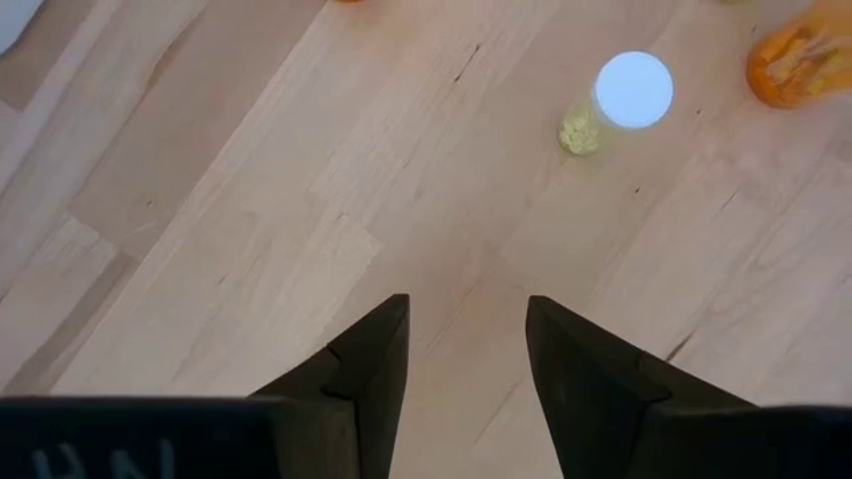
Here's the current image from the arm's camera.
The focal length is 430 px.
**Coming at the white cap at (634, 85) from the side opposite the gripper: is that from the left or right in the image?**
Right

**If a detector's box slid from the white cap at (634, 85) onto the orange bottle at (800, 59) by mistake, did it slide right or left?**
Right

